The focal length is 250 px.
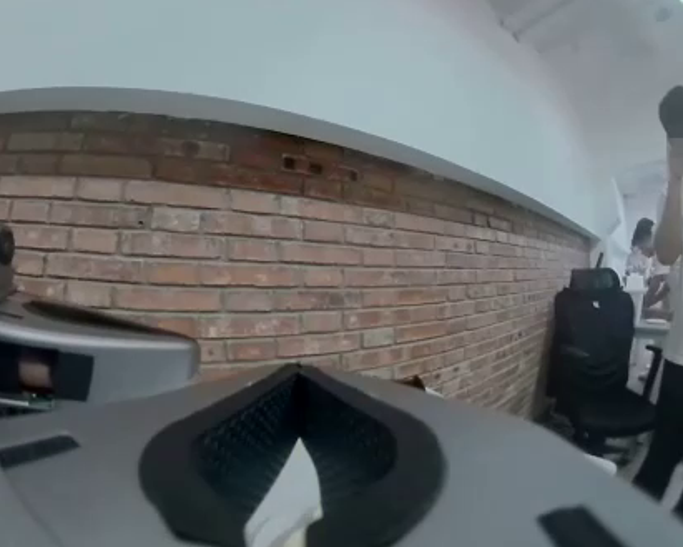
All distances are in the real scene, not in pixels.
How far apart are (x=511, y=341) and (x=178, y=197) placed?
1444 millimetres

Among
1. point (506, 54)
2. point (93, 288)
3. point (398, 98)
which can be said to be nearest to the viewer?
point (93, 288)

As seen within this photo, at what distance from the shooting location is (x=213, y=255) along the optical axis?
499mm

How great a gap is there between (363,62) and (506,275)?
1052 mm

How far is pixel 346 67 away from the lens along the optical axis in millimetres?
498

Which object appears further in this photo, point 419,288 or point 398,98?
point 419,288

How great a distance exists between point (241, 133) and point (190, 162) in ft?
0.466

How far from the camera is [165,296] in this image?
1.483 feet

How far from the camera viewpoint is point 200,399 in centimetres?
7.0

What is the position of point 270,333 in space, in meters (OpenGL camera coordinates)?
(-0.164, -0.142, -0.566)

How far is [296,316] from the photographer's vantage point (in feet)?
1.957

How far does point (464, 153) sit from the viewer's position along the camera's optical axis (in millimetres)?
709

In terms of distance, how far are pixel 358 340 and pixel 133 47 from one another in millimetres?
860

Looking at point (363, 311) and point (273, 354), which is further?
point (363, 311)

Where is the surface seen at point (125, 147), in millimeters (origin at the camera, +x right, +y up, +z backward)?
(-467, 267, -385)

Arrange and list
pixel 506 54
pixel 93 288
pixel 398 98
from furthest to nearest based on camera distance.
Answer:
pixel 506 54
pixel 398 98
pixel 93 288

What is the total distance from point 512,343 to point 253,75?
4.810 ft

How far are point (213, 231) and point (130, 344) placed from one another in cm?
47.4

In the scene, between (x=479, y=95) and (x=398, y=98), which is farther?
(x=479, y=95)

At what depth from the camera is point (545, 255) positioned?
4.455 ft

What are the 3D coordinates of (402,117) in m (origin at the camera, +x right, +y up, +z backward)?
(0.171, 0.405, -0.581)

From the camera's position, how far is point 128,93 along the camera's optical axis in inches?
11.59

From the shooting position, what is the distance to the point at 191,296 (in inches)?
18.88
